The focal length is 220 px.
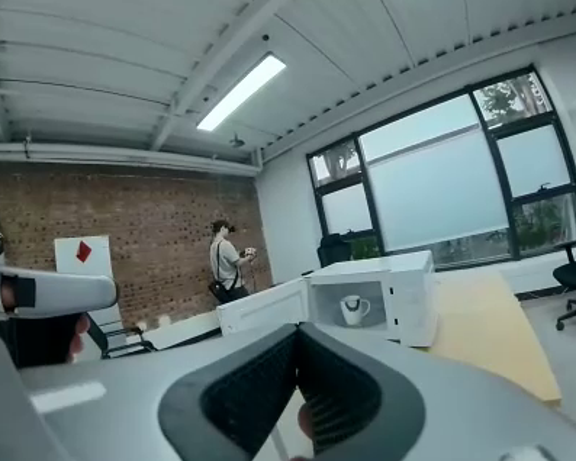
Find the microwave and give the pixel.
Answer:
(380, 293)

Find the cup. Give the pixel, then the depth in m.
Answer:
(356, 309), 0.759 m

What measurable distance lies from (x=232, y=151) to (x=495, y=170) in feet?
12.868

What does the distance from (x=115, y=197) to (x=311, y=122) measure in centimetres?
297.4

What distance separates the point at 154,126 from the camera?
8.132 ft

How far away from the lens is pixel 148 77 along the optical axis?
1671 millimetres

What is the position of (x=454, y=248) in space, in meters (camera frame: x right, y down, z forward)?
(2.053, 0.242, 2.291)

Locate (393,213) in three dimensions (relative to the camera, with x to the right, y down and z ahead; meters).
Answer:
(1.445, -0.222, 2.795)

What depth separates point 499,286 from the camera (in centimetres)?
78.7

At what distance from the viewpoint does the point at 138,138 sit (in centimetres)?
262.0

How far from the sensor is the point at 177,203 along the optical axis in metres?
3.107

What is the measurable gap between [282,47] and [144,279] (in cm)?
311.7

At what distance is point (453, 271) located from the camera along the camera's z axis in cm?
230.3

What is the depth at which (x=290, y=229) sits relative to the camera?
3797mm

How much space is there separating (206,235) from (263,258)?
1.170 metres

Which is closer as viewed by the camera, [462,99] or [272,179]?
[462,99]

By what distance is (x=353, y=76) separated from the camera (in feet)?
7.164

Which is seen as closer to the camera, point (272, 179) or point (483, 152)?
point (483, 152)

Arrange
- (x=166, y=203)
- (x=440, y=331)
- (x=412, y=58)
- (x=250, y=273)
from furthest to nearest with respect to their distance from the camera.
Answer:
(x=250, y=273), (x=166, y=203), (x=412, y=58), (x=440, y=331)
